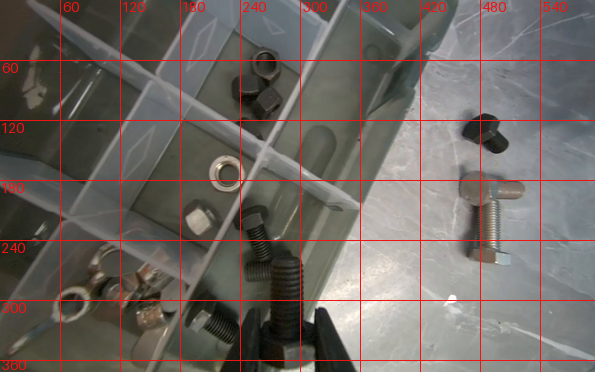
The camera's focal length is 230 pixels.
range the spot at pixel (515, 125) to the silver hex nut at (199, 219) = 285 mm
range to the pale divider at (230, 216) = 114 mm
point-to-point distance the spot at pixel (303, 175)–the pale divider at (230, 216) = 44 mm
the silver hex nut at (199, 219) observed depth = 141 mm
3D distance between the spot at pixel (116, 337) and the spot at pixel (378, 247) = 201 mm
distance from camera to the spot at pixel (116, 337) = 152 mm
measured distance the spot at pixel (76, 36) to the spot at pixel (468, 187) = 278 mm
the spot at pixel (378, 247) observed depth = 192 mm
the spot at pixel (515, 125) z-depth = 224 mm
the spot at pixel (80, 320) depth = 148 mm
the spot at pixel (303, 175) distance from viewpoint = 129 mm
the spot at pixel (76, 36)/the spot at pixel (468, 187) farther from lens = the spot at pixel (468, 187)
